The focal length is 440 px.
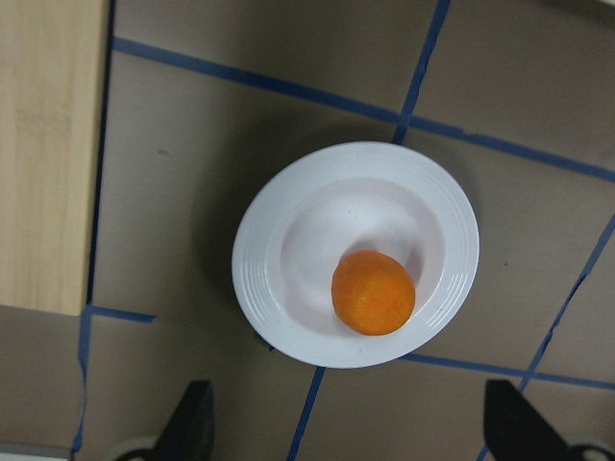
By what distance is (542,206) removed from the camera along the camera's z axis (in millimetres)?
453

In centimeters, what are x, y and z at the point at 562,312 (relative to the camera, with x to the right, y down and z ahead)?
(28.6, 9.5, 50.6)

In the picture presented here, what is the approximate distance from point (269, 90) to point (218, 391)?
1.069ft

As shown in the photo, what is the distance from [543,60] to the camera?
39.7 centimetres

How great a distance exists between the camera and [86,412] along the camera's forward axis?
482 mm

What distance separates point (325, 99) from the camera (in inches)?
15.28

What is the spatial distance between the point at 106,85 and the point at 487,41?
12.70 inches

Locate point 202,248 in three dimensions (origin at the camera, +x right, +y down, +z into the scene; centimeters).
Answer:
(-10.5, 1.8, 42.5)

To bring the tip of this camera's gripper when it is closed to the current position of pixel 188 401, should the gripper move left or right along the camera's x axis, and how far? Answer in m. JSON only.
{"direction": "left", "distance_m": 0.048}

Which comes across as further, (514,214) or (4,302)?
(514,214)

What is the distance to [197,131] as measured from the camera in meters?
0.384

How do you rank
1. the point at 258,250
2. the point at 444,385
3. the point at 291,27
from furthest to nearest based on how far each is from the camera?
the point at 444,385, the point at 258,250, the point at 291,27

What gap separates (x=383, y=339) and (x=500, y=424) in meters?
0.330

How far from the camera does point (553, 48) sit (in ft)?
1.291

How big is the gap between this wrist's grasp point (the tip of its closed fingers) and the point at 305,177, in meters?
0.242

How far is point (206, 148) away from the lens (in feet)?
1.283

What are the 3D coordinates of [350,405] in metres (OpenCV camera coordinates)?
(0.045, 0.208, 0.524)

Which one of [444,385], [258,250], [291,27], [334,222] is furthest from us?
[444,385]

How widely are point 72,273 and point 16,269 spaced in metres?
0.047

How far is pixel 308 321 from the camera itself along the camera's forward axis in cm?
45.0

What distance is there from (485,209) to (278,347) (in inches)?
9.83

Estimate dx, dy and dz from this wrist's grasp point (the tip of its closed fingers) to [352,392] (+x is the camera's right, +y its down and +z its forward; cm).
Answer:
(3.5, 13.1, 35.8)

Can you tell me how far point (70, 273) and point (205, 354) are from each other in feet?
0.516

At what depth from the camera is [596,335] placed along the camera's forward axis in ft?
1.727

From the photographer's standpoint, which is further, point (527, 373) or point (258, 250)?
point (527, 373)

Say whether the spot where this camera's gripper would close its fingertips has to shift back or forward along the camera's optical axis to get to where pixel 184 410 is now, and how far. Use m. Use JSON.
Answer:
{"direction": "back", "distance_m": 0.033}

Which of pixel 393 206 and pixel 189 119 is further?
pixel 393 206
